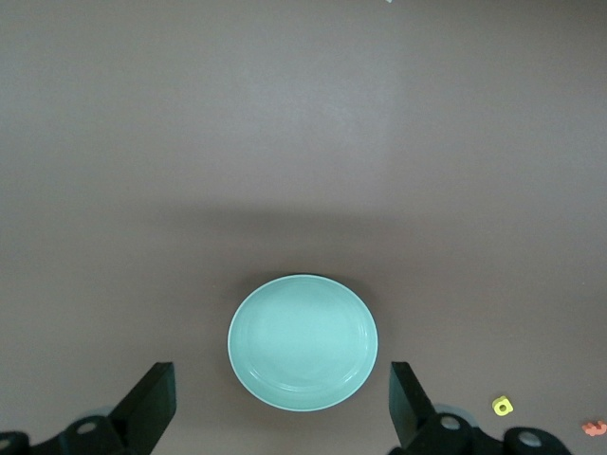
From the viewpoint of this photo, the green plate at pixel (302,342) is 0.51 m away.
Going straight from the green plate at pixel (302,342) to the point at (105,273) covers 0.28 m.
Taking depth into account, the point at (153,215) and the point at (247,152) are 0.15 m apart.
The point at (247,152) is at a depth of 0.46 m.
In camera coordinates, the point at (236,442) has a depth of 0.54 m.
